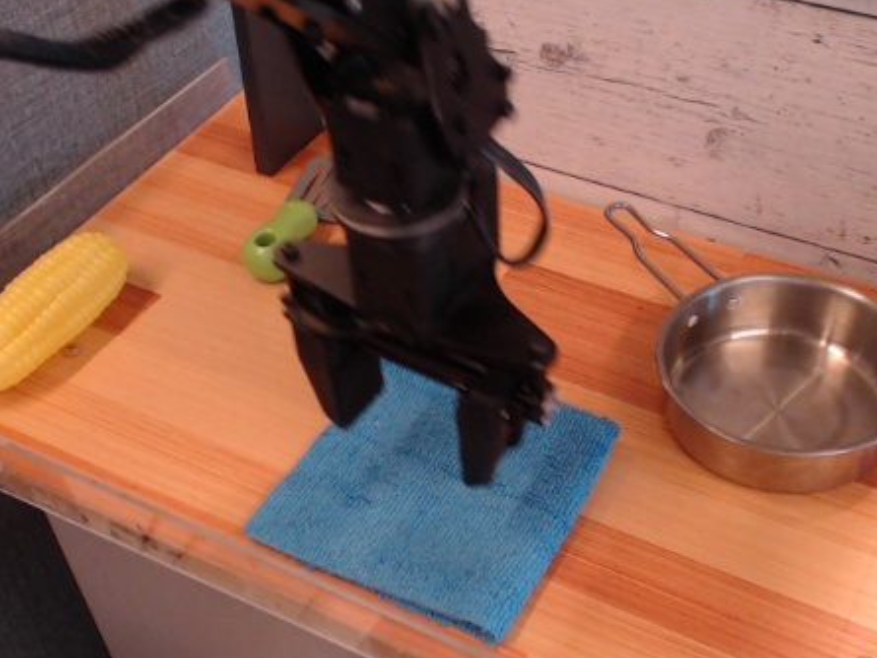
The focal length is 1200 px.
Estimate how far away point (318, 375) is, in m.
0.410
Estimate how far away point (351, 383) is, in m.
0.422
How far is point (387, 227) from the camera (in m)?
0.332
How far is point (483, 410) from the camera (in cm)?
37.3
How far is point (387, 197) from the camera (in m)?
0.335
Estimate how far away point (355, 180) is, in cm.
33.6
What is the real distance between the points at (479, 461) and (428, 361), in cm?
3.8
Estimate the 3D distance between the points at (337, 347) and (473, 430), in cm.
5.8
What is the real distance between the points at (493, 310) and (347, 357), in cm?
6.7
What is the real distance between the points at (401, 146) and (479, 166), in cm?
4.3
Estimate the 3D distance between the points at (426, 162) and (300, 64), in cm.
4.2
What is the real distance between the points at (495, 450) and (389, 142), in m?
0.113
